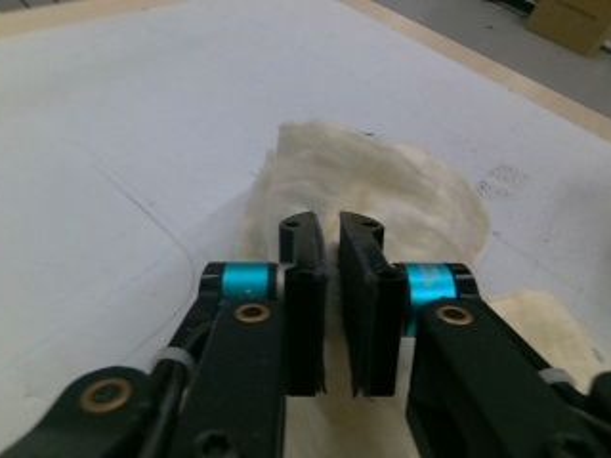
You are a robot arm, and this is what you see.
- Could you check which is nearer to the camera, the mat at column 54, row 172 or the cloth at column 398, row 187?
- The cloth.
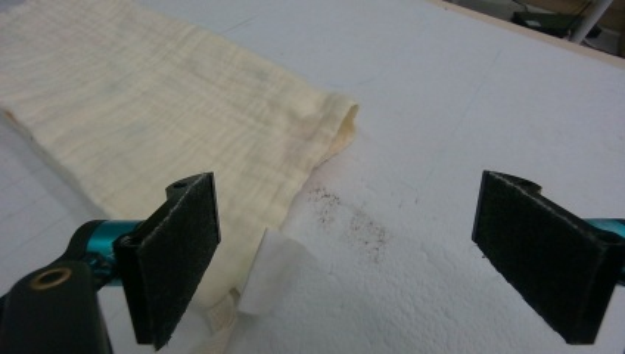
- Could you check which is nearer to the camera, the small white tag at column 273, row 269 or the spot at pixel column 131, row 267?
- The spot at pixel column 131, row 267.
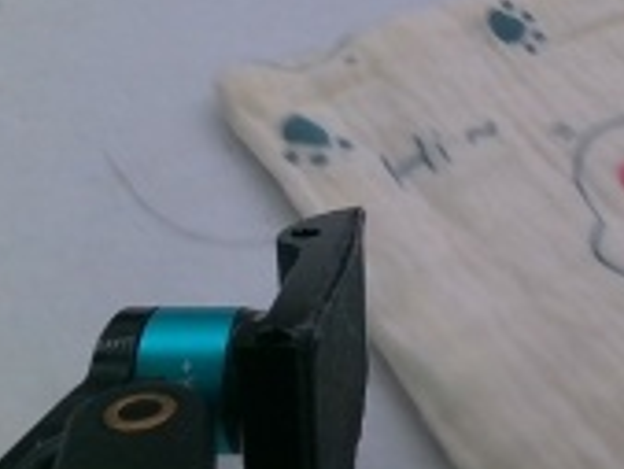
- Could you check which is nearer to the camera, the spot at pixel column 533, row 131 or the spot at pixel column 577, row 371?
- The spot at pixel column 577, row 371.
